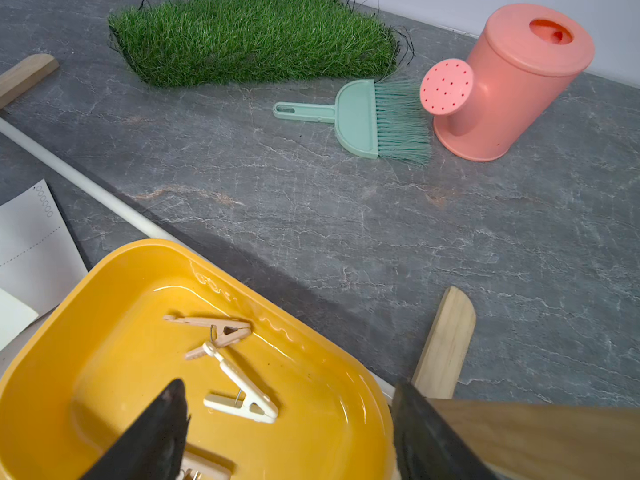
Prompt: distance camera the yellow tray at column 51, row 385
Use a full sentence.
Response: The depth of the yellow tray at column 51, row 385 is 208mm.

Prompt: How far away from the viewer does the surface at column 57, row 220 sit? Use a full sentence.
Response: From the lens, the surface at column 57, row 220 is about 287mm away.

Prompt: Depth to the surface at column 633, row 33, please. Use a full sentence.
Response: The surface at column 633, row 33 sits 441mm from the camera.

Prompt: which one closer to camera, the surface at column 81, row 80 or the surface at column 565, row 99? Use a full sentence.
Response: Of the two, the surface at column 81, row 80 and the surface at column 565, row 99, the one nearest the camera is the surface at column 81, row 80.

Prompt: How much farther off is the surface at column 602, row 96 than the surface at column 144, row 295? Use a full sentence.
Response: With the surface at column 144, row 295 set to zero depth, the surface at column 602, row 96 sits at 196mm.

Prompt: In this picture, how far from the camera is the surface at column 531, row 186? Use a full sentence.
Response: The distance between the camera and the surface at column 531, row 186 comes out to 379mm.

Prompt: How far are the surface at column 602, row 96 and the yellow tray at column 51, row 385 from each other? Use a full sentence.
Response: The distance of the surface at column 602, row 96 from the yellow tray at column 51, row 385 is about 710mm.

